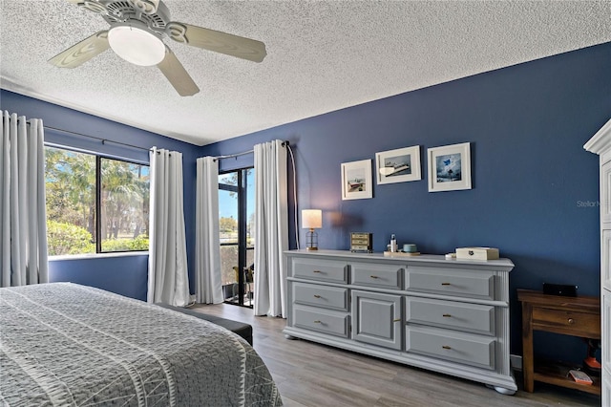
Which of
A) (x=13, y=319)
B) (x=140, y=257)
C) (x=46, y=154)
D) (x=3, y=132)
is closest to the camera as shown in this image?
(x=13, y=319)

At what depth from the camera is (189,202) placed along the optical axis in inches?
186

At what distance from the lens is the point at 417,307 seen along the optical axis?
238 cm

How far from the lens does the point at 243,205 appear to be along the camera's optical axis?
15.0 feet

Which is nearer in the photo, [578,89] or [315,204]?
[578,89]

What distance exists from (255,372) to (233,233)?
3.44 m

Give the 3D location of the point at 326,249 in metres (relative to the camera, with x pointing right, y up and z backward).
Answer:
(0.25, -0.54, -3.49)

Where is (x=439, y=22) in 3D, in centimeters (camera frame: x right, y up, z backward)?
(90, 121, -201)

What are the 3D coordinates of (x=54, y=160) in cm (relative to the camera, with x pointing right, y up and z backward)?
(-284, 49, -339)

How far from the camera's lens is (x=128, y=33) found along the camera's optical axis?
54.9 inches

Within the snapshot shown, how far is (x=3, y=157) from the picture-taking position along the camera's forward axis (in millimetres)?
2777

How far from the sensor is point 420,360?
2.34 metres

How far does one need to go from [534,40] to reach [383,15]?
3.97 feet

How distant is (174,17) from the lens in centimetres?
194

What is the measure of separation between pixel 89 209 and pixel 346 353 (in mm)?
3408

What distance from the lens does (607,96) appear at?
222cm

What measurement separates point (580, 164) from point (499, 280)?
3.68 feet

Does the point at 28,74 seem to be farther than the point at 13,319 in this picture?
Yes

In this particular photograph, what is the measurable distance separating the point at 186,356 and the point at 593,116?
3111 millimetres

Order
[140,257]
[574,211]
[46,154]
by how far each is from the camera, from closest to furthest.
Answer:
[574,211] → [46,154] → [140,257]

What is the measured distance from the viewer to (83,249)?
3.59 m

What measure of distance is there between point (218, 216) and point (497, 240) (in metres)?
3.57

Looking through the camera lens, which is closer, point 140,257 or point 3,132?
point 3,132
